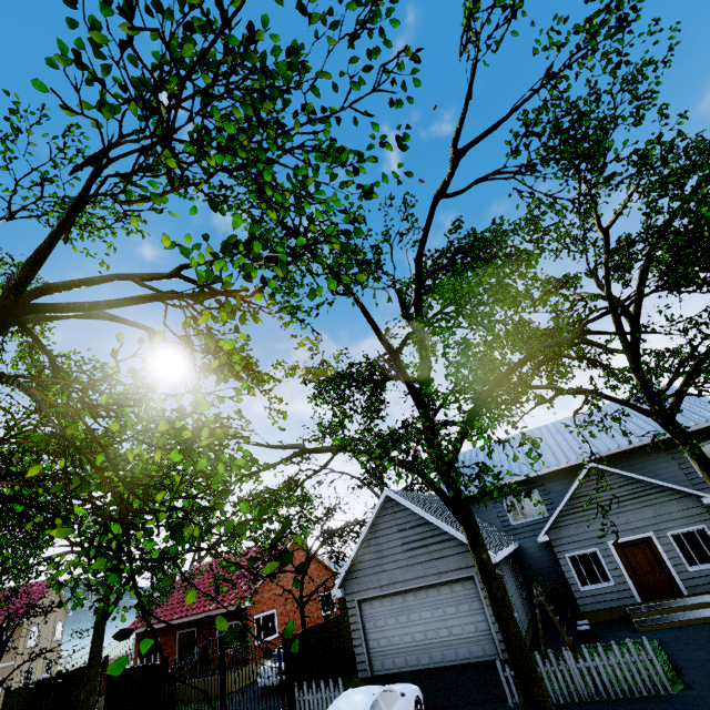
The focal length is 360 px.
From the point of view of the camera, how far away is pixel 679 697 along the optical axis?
8453 mm

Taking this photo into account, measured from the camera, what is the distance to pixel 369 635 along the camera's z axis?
14.1m

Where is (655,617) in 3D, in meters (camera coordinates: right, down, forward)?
(11.13, 9.73, 13.17)

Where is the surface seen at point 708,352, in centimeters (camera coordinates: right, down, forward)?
(1115, -9, 1120)

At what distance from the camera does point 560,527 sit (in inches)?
643

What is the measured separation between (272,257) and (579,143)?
7.81m

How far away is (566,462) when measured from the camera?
64.4 ft

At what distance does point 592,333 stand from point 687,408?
1484cm

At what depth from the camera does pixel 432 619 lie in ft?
43.5

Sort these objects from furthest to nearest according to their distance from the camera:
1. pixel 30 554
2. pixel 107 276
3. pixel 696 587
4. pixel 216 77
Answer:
pixel 30 554
pixel 696 587
pixel 107 276
pixel 216 77

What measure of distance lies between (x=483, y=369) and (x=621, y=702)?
8866 millimetres

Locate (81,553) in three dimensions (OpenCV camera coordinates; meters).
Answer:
(-4.55, 3.29, 5.90)

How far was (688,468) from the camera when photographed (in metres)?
17.2

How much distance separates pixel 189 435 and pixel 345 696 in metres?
10.2

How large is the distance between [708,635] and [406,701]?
31.6 ft

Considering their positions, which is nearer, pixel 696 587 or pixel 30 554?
pixel 696 587

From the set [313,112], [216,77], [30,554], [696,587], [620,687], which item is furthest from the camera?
[30,554]

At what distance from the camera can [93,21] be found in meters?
2.72

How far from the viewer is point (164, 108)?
3541 mm

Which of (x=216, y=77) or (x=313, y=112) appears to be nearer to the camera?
(x=216, y=77)

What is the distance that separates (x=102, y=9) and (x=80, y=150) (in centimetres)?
857

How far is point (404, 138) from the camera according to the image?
14.1 feet

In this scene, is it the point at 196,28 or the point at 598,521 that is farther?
the point at 598,521
